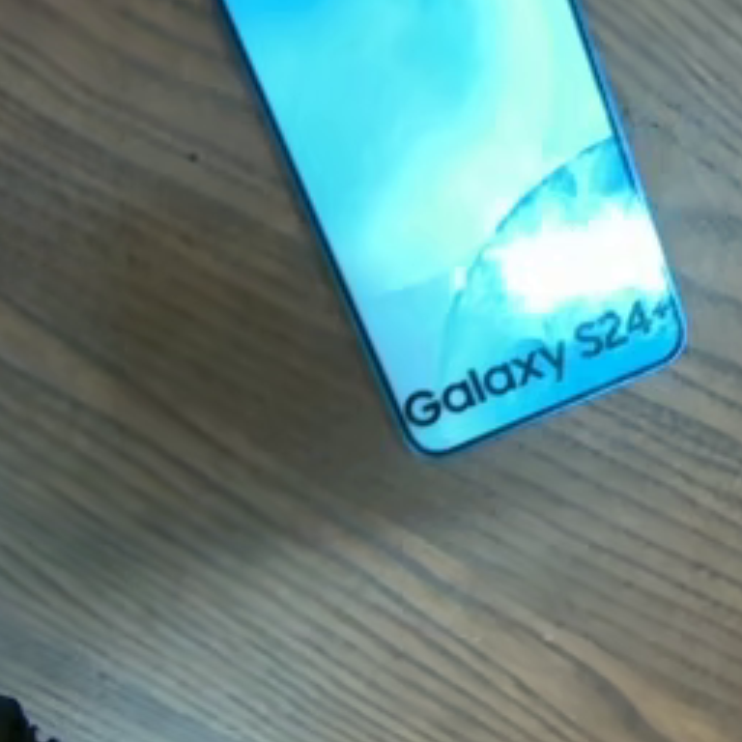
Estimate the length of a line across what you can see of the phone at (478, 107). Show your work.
Actual span ~ 7.4 cm
Edge pixels: (299, 183), (595, 58)
Span in pixels = sqrt((595 - 299)**2 + (183 - 58)**2) = 321 px
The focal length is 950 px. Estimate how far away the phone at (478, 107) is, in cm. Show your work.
Distance from the camera = focal length * actual span / span in pixels = 950 * 7.4 / 321 = 21.9 cm
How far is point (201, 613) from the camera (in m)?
0.243
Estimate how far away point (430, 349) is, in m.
0.227
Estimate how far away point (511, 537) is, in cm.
25.1
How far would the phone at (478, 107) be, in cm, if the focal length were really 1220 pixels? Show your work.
Distance from the camera = focal length * actual span / span in pixels = 1220 * 7.4 / 321 = 28.1 cm
